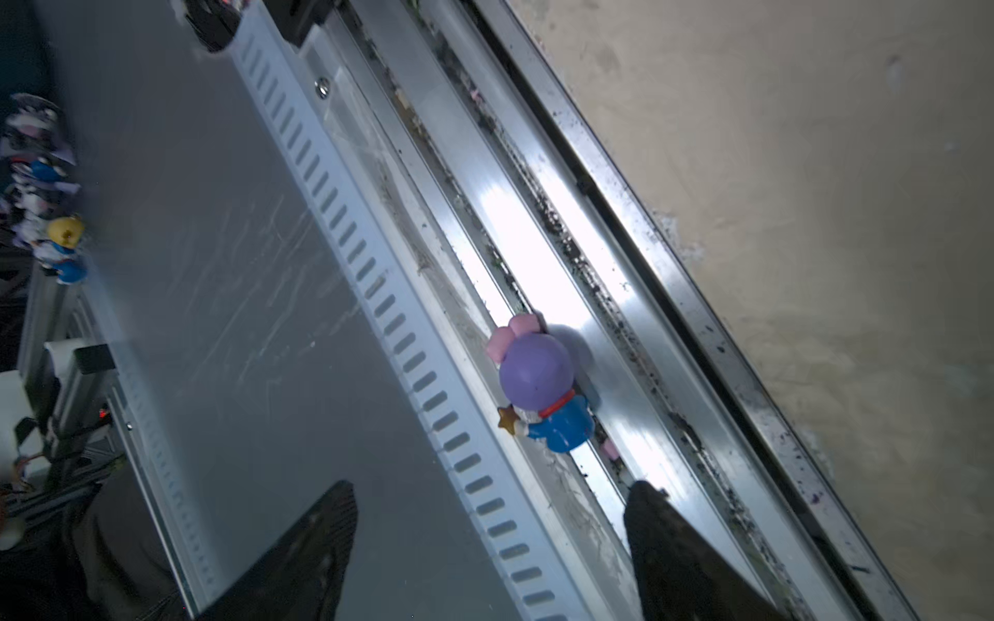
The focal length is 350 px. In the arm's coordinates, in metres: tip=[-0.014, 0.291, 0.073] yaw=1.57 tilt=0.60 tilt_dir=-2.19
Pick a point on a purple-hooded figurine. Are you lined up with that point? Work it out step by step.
Purple-hooded figurine: pixel (537, 384)
Spot straight below the gripper: (544, 433)
Gap right in the image ≈ -0.003 m
Gap up in the image ≈ 0.018 m
Image right, in the arm's axes = (cos(yaw), sin(yaw)) = (cos(1.57), sin(1.57)) = (0.001, 1.000)
Image up, in the arm's axes = (-sin(yaw), cos(yaw)) = (-1.000, 0.001)
Move = gap right × image right + gap up × image up = -0.003 × (0.001, 1.000) + 0.018 × (-1.000, 0.001) = (-0.018, -0.003) m
Goal = tip + move = (-0.014, 0.291) + (-0.018, -0.003) = (-0.032, 0.288) m
Distance to move = √((-0.018)² + (-0.003)²) = 0.018 m
Lined up (within 0.02 m)? 0.018 < 0.02, so yes
